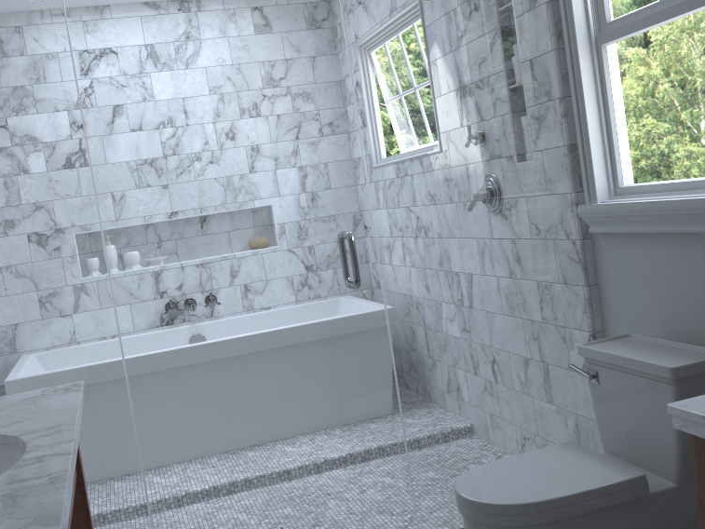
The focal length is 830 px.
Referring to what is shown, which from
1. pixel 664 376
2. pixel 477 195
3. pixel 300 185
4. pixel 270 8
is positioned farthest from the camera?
pixel 270 8

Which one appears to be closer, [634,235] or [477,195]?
[634,235]

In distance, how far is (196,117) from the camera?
272 inches

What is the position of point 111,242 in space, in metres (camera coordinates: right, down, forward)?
(-1.90, -0.17, 6.48)

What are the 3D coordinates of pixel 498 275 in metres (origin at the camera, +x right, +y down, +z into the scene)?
(1.00, 0.07, 5.64)

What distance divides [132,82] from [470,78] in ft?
9.36

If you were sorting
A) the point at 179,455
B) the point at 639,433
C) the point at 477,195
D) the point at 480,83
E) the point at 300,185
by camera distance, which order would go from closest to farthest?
the point at 639,433
the point at 179,455
the point at 477,195
the point at 480,83
the point at 300,185

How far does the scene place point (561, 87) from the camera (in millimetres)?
2783

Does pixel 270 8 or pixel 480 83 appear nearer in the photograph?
pixel 480 83

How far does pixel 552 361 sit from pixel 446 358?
848 millimetres

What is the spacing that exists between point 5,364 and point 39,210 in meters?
1.23

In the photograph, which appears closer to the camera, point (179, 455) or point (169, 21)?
point (179, 455)

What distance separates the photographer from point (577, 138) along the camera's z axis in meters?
2.76

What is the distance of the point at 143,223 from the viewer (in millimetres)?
6506

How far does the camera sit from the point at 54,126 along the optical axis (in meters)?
6.73

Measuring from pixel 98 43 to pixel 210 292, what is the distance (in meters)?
2.48

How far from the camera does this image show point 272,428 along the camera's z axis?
5.53 m

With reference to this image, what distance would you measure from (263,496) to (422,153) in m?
2.89

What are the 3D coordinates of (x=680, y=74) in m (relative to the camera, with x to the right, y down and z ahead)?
(5.32, -3.08, 13.42)

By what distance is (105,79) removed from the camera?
6.93 m

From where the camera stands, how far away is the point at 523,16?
617cm

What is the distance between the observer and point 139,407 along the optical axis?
17.7 ft

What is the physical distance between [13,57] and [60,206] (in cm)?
146
